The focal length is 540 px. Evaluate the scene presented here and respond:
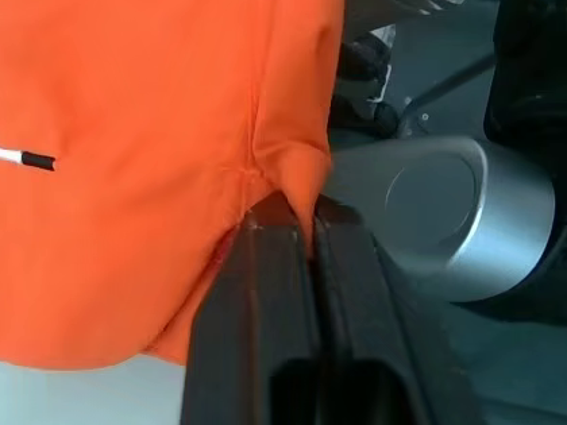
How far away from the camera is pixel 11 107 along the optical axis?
0.126m

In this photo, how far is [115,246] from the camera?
0.369ft

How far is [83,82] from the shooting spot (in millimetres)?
119

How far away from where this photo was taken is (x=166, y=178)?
10.7cm

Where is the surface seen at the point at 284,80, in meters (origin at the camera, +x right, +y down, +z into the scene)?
(0.000, -0.022, 0.089)

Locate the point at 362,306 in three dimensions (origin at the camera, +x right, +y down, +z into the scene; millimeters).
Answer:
(10, 12, 67)

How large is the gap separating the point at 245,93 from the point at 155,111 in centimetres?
2.1

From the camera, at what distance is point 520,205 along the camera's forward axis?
26.7cm

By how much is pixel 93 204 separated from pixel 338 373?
73 mm

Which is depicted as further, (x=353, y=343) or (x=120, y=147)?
(x=120, y=147)

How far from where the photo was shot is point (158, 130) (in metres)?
0.110

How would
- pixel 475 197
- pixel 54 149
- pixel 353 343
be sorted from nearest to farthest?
pixel 353 343 < pixel 54 149 < pixel 475 197

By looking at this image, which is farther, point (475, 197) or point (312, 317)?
point (475, 197)

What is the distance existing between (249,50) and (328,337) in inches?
2.42

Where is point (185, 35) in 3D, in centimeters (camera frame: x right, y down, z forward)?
(-2.1, -3.8, 11.0)

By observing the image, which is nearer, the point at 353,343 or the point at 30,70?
the point at 353,343

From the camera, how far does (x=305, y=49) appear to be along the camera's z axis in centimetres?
8.8

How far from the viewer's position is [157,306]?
107 mm

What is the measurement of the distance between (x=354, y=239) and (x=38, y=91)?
89 millimetres

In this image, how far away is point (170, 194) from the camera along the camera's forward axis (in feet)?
0.350

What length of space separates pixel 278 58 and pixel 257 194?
0.081 feet

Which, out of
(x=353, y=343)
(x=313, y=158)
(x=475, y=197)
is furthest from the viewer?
(x=475, y=197)

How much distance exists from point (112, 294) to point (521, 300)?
0.236 m
